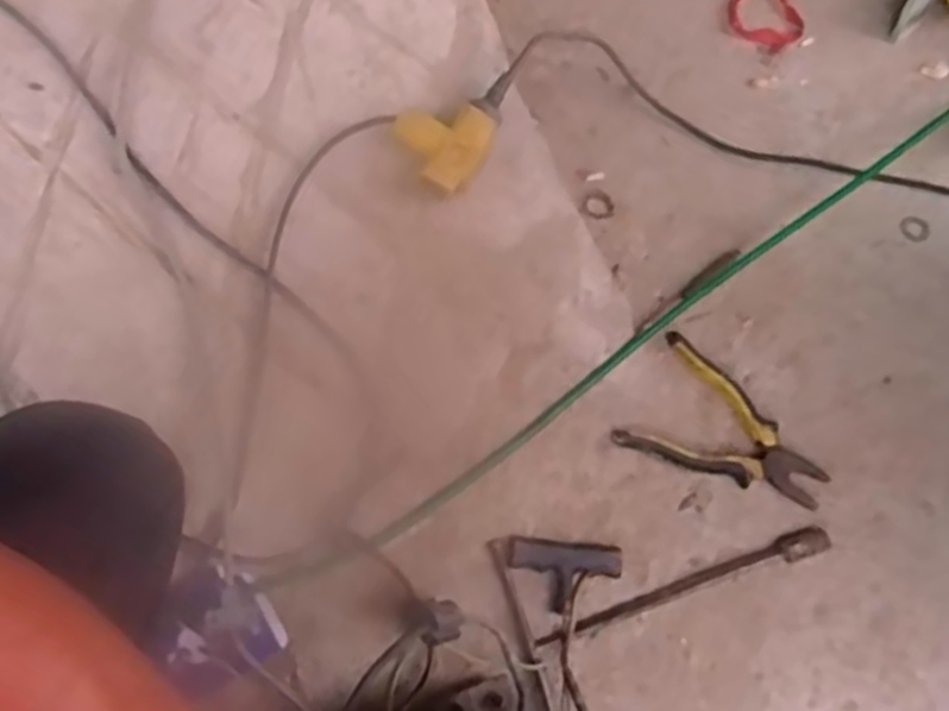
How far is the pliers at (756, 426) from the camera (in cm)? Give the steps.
Edge pixels: (668, 331), (814, 509)
Actual span parallel to the image plane ≈ 20.8 cm
Span in pixels = √((814 − 668)² + (509 − 331)²) = 230 px
Focal length ≈ 880 px
Depth = focal length × actual span ÷ span in pixels = 880 × 20.8 ÷ 230 = 79.6 cm
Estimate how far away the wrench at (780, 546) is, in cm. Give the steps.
Edge pixels: (538, 638), (828, 537)
Actual span parallel to the image plane ≈ 26.2 cm
Span in pixels = √((828 − 538)² + (638 − 537)²) = 307 px
Depth = focal length × actual span ÷ span in pixels = 880 × 26.2 ÷ 307 = 75.1 cm
